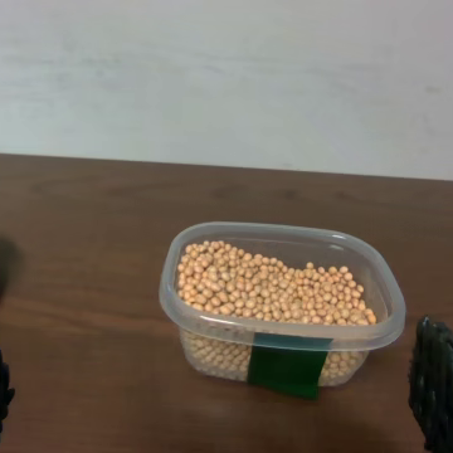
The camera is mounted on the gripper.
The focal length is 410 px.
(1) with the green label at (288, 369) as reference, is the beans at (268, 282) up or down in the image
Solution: up
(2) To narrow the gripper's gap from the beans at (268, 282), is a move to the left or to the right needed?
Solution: right
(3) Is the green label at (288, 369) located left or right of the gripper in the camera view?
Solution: right
